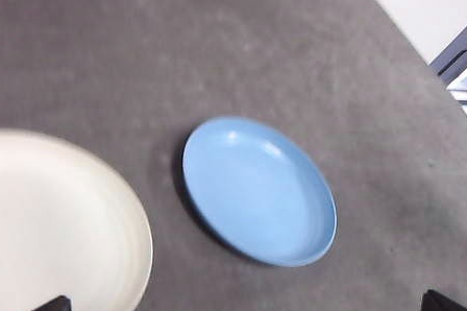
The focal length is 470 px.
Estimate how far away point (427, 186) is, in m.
0.775
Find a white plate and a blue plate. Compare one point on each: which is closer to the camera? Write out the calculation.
White plate: at (22, 220), depth ≈ 39.6 cm
Blue plate: at (260, 192), depth ≈ 55.4 cm
Depths: 39.6 < 55.4
Answer: white plate
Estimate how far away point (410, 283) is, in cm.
60.8
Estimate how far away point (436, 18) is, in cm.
143.1
